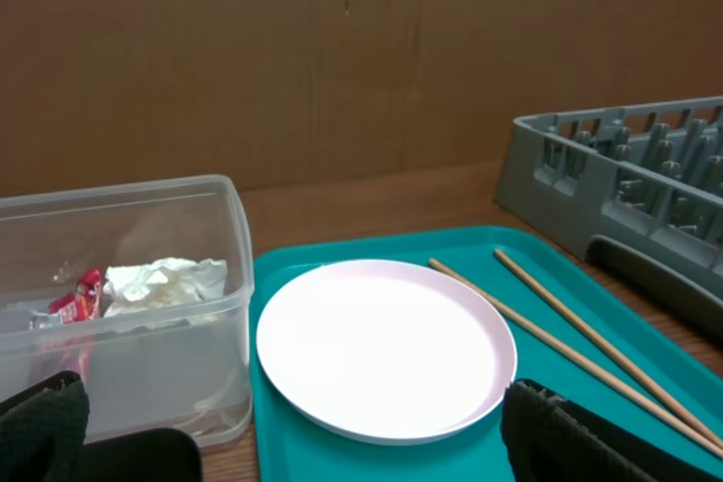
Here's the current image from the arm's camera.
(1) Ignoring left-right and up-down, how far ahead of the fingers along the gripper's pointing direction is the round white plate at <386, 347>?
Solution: About 7.7in along the axis.
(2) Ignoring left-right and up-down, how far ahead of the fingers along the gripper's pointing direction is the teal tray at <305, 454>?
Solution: About 4.3in along the axis.
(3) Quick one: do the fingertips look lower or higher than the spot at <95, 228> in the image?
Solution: The fingertips are lower in the image.
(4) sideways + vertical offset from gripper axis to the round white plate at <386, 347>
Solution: Move the gripper 2.7in right and 5.8in down.
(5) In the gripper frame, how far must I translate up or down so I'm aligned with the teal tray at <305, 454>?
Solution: Move the gripper 6.3in down.
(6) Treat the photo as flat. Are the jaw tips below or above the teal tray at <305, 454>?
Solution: In the photo, the jaw tips are above the teal tray at <305, 454>.
